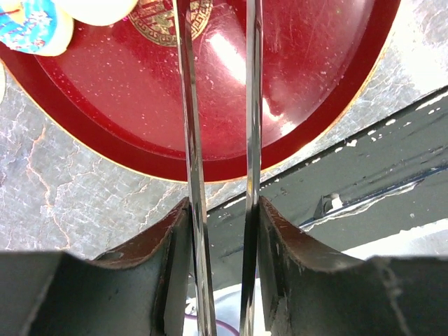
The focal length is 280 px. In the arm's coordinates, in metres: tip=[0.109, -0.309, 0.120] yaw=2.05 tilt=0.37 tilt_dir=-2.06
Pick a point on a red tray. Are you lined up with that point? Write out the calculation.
Red tray: pixel (110, 90)
Where the gripper would land: (251, 126)
Error right in the image ~ -0.128 m
Error up in the image ~ 0.024 m
Image right, in the arm's axes = (cos(yaw), sin(yaw)) = (cos(2.05), sin(2.05)) = (-0.461, 0.887)
Image up, in the arm's axes = (-sin(yaw), cos(yaw)) = (-0.887, -0.461)
Move = error right * image right + error up * image up = -0.128 * (-0.461, 0.887) + 0.024 * (-0.887, -0.461) = (0.038, -0.125) m
Goal = tip + move = (0.109, -0.309) + (0.038, -0.125) = (0.147, -0.434) m
Distance to move = sqrt(0.038**2 + (-0.125)**2) = 0.131 m
Lined up (within 0.02 m)? 0.131 >= 0.02, so no
